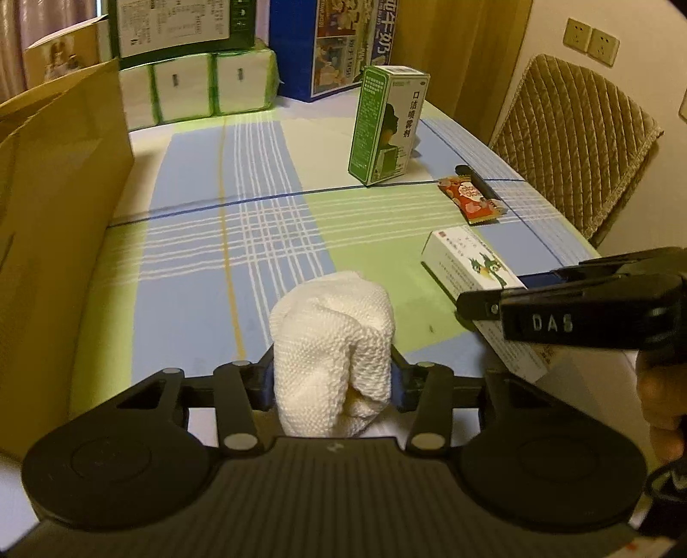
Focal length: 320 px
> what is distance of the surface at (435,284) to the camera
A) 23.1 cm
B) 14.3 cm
A)
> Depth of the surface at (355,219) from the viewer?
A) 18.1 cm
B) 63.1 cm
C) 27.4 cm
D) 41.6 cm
C)
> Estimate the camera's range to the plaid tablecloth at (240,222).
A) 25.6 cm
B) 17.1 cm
A)
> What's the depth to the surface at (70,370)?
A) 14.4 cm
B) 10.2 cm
A)
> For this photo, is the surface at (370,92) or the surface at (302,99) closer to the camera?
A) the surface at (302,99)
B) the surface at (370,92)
B)
